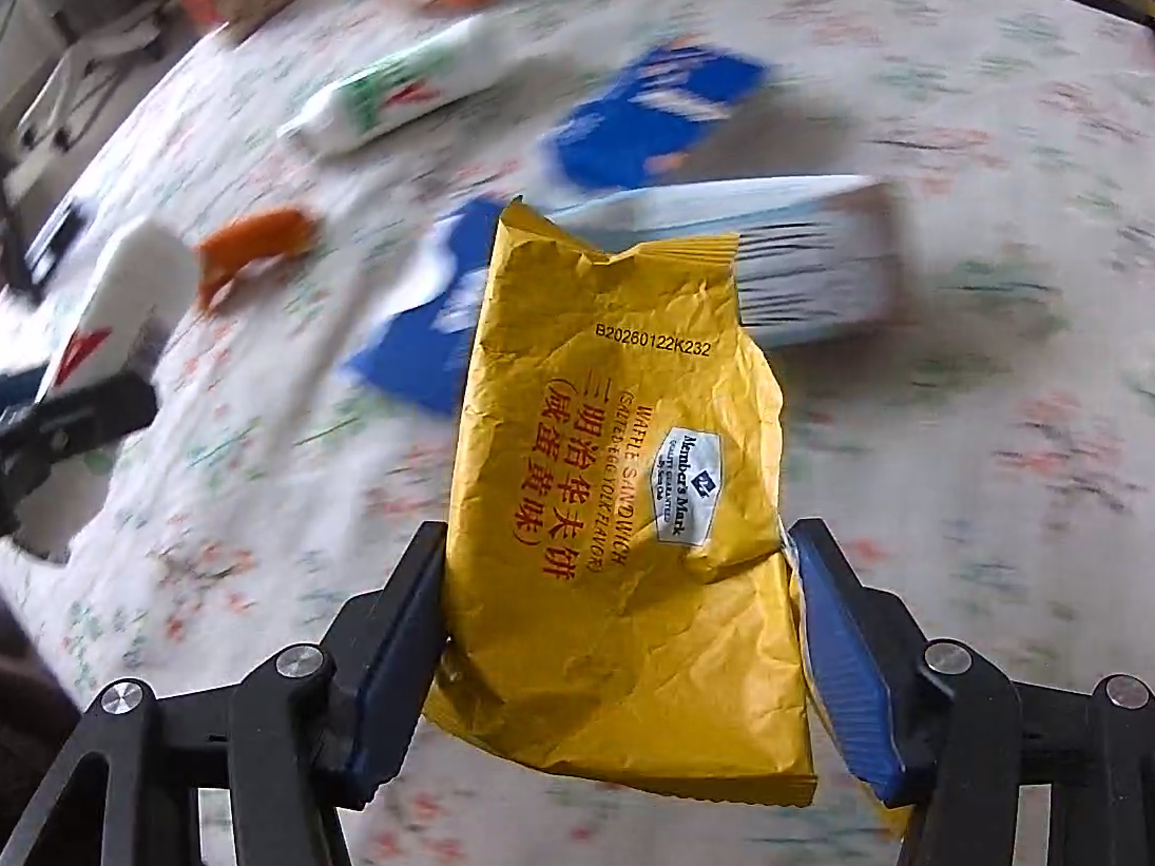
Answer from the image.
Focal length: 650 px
What's the camera's distance to the wrapper?
About 11.1cm
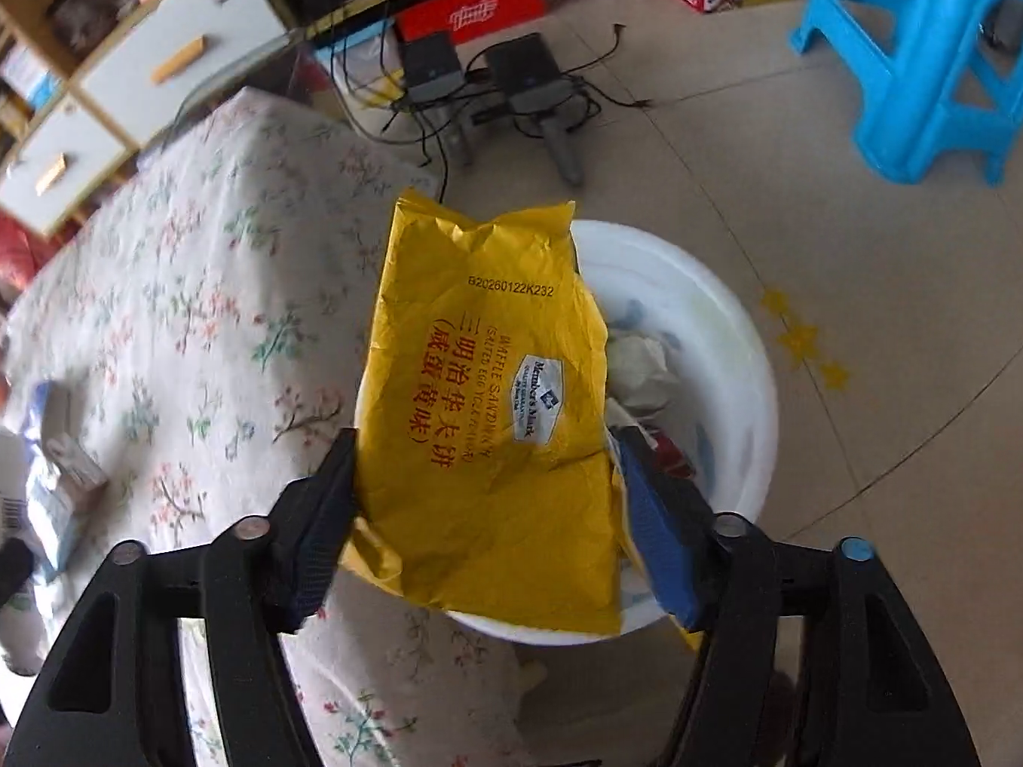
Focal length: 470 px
What's the camera's distance to the white tub?
About 18.2cm
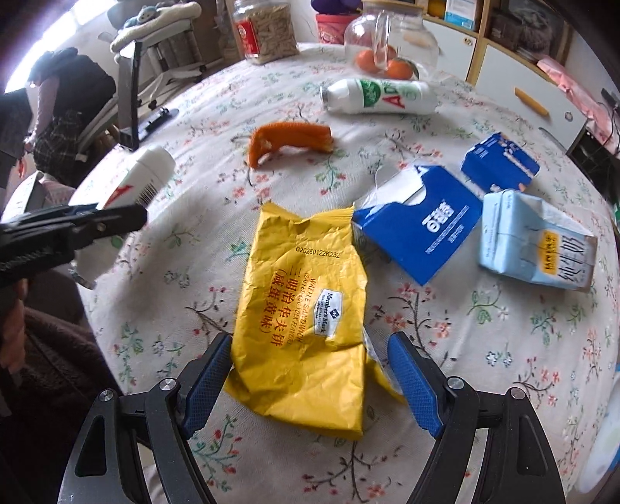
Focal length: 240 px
What's the camera's distance to the orange peel?
About 16.1cm
